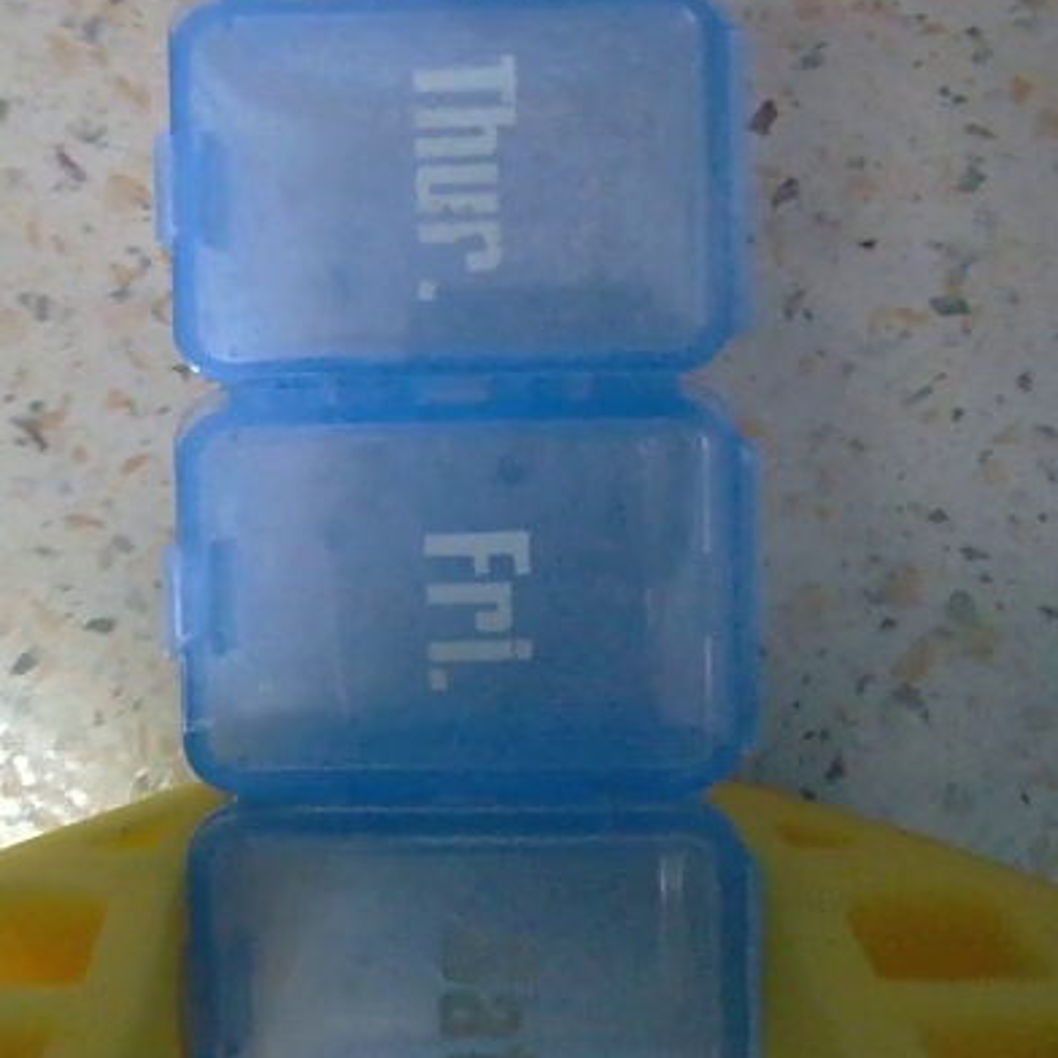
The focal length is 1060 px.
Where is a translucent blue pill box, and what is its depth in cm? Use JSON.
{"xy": [373, 948], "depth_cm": 7.1}
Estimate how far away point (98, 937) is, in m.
0.066
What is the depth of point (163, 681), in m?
0.100
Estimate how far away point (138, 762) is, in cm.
10.0
